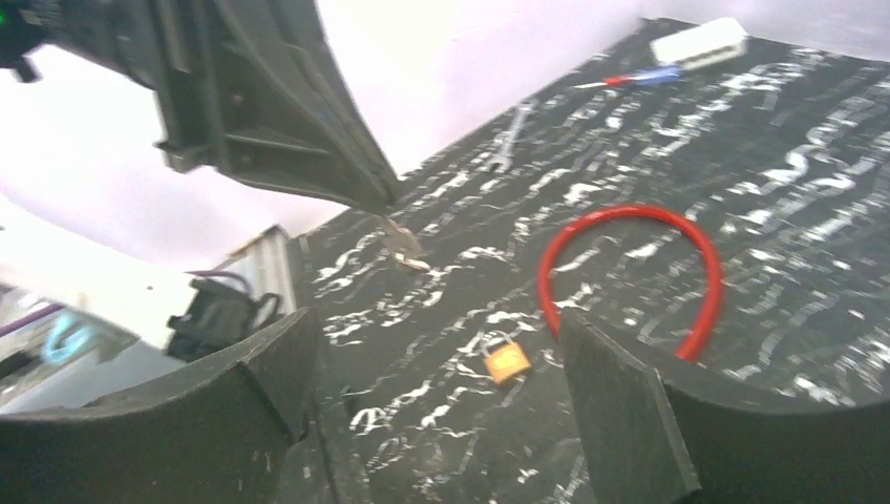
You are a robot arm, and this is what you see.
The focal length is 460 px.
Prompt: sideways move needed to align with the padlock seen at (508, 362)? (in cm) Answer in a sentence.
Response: Lining my fingers up with the padlock seen at (508, 362) takes a sideways move of 6.2 cm to the right.

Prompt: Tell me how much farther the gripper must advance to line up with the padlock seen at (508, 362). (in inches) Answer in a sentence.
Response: The approach depth from the fingertips to the padlock seen at (508, 362) is about 4.5 in.

